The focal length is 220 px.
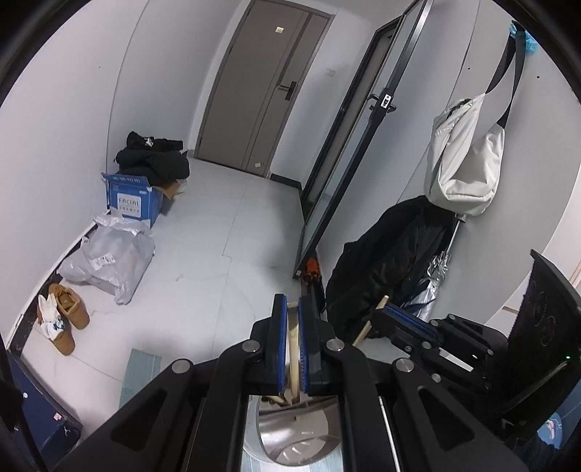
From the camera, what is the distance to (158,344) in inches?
26.41

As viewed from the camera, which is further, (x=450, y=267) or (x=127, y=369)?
(x=450, y=267)

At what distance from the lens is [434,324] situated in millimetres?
143

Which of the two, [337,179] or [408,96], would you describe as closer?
[408,96]

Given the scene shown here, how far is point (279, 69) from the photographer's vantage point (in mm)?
1726

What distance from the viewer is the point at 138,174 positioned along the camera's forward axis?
2.853ft

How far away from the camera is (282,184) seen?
8.034 feet

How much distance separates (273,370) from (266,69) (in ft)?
8.147

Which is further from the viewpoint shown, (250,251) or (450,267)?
(250,251)

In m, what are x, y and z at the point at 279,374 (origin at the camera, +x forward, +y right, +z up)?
(0.066, -0.003, -0.042)

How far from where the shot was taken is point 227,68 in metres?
1.678

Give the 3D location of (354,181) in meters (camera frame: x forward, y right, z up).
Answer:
(1.128, 0.344, 0.354)

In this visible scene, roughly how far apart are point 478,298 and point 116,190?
1509 millimetres

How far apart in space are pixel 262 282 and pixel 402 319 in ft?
3.394

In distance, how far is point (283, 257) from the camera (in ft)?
4.540

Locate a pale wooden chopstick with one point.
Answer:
(292, 348)

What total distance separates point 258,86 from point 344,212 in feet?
5.598

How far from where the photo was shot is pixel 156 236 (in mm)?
1091
